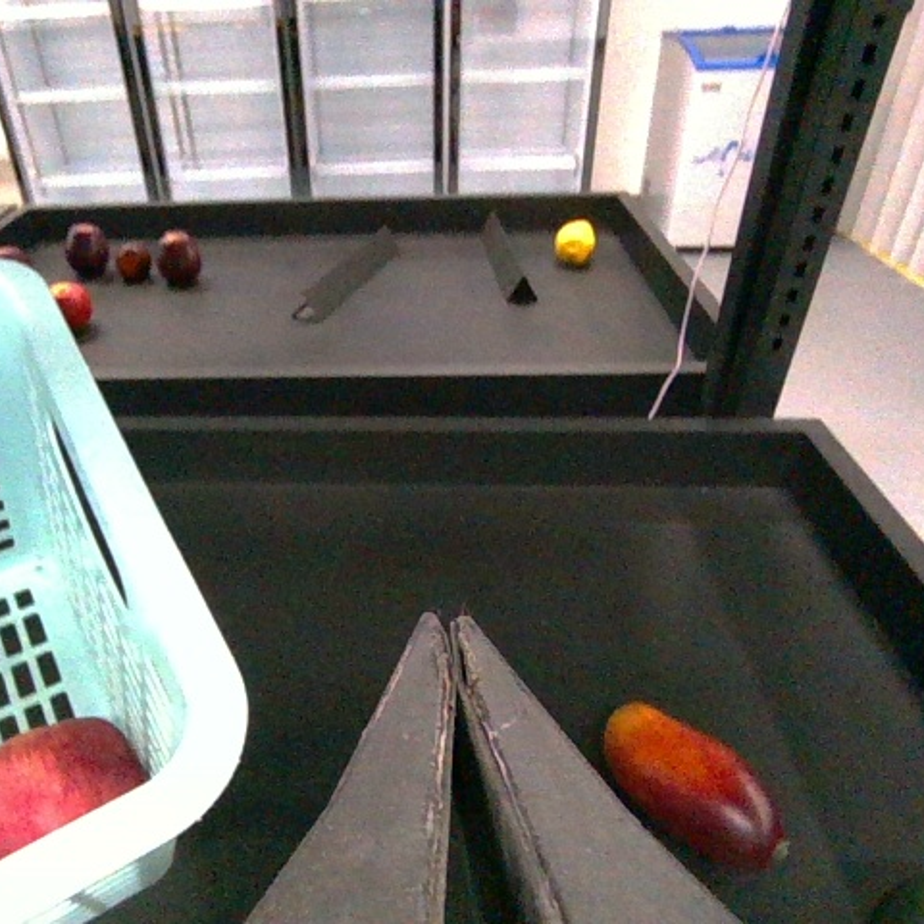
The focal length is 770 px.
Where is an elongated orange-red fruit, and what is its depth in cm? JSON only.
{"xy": [692, 780], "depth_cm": 47.1}
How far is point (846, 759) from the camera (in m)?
0.526
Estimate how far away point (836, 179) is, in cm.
64.8
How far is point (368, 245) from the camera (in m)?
1.344
